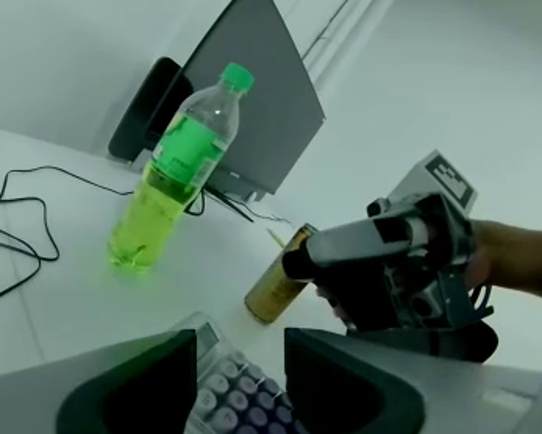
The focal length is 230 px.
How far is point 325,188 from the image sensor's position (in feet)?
3.989

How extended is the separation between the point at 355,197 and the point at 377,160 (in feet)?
0.721

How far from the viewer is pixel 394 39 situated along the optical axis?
3.590 feet

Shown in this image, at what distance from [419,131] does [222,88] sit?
1.214 m

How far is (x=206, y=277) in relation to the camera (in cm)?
32.5

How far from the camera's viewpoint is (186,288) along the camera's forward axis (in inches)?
10.75

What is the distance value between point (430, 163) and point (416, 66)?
1326 millimetres

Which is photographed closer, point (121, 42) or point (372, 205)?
point (372, 205)

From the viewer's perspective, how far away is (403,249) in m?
0.159

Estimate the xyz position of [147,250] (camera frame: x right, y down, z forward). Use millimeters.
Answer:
(-130, 36, 227)

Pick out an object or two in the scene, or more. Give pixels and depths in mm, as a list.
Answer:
- green plastic bottle [171,192]: 207 mm

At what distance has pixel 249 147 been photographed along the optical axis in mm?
627

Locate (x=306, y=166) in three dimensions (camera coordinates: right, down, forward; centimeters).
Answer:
(19.4, -27.2, 124.5)

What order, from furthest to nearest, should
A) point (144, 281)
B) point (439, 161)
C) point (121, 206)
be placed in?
point (121, 206) → point (144, 281) → point (439, 161)

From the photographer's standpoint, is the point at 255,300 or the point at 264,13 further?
the point at 264,13

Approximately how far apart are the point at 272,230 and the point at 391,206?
0.673 meters

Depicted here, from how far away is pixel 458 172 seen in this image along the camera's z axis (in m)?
0.201

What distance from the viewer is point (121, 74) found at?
406 millimetres
